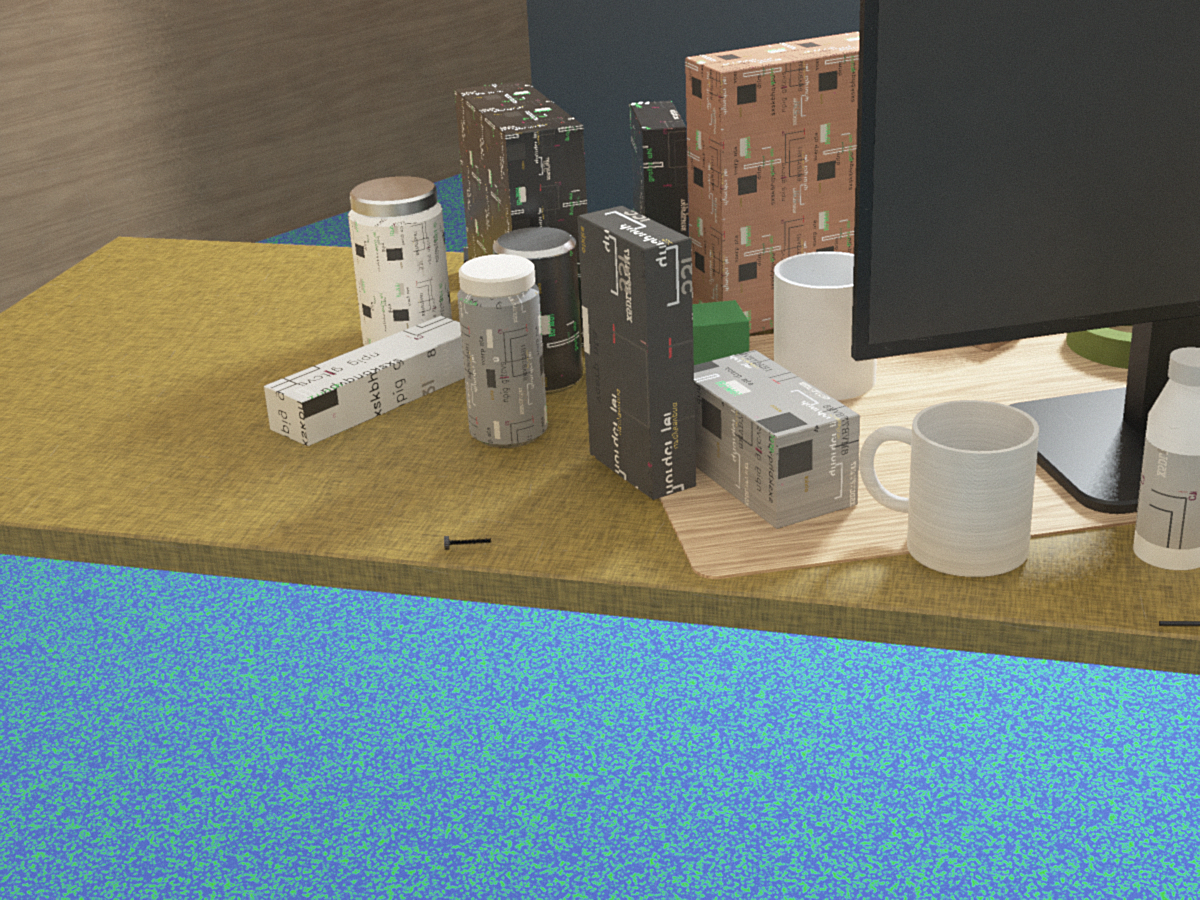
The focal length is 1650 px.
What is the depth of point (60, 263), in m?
3.282
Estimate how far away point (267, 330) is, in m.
1.483
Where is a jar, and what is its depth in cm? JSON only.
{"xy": [502, 350], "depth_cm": 120.4}
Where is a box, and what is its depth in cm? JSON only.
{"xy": [774, 439], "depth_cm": 108.2}
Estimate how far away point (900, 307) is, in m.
1.092
